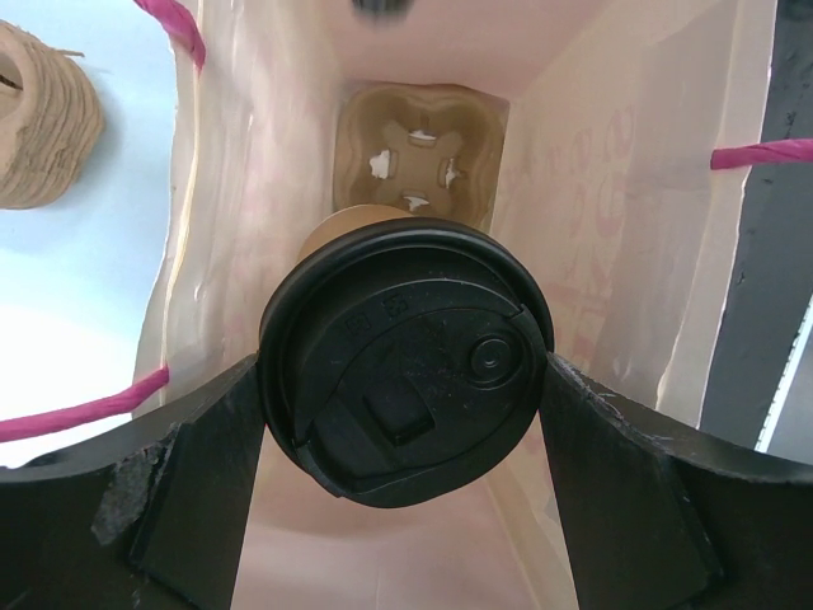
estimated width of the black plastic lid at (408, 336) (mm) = 85
